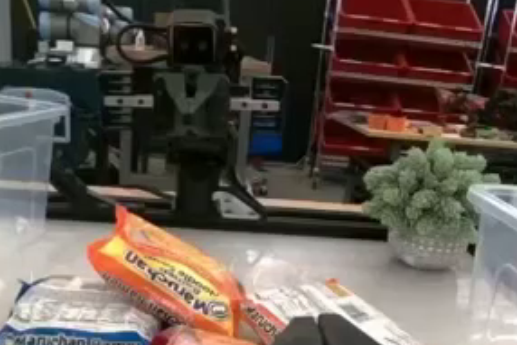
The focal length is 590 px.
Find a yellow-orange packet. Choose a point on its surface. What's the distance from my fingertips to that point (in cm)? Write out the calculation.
Where the fingertips would meet: at (311, 338), depth: about 10.9 cm
Yellow-orange packet: at (174, 280), depth: about 45.9 cm
Forward = object depth - fingertip depth = 45.9 - 10.9 = 35.0 cm
Right of the fingertips: about -7.4 cm
Down from the fingertips: about 1.4 cm
Straight-line distance = sqrt(forward^2 + right^2 + down^2) = sqrt(35.0^2 + (-7.4)^2 + 1.4^2) = 35.8 cm
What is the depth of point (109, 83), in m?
0.598
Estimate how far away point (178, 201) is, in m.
0.755
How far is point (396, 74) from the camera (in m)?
4.343
